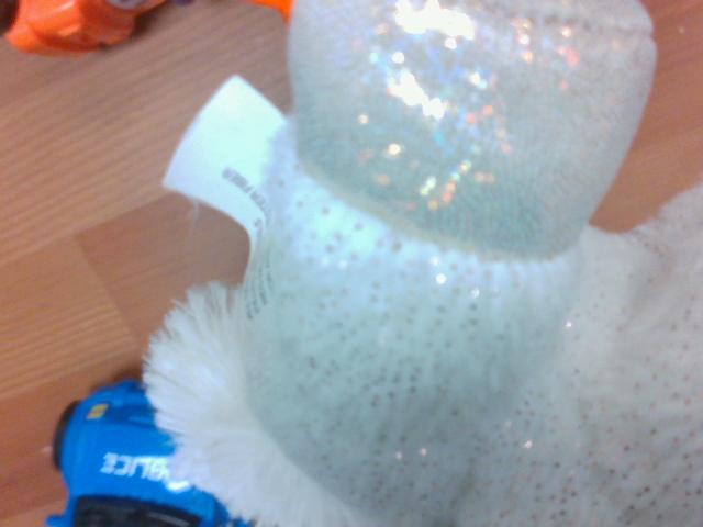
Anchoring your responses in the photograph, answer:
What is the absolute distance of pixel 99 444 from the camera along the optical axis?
0.642 ft

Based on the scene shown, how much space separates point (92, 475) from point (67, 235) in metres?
0.077

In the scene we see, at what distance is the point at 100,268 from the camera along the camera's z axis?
221mm

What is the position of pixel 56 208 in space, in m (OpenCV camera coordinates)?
(-0.095, -0.016, 0.217)

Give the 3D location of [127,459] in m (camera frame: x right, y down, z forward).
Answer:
(-0.065, 0.059, 0.194)

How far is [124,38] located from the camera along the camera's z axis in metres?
0.198

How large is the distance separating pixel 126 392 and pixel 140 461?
22mm

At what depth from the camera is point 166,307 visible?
0.222 metres

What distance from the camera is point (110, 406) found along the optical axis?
0.658 feet

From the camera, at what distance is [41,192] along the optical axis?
0.707ft

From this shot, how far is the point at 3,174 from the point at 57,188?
0.018 m

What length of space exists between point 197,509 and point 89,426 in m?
0.040

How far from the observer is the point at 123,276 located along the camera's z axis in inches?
8.71

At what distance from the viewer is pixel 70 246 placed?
0.721ft

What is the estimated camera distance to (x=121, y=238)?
21.8 cm

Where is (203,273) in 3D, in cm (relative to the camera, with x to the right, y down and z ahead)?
(-4.9, 0.5, 21.8)
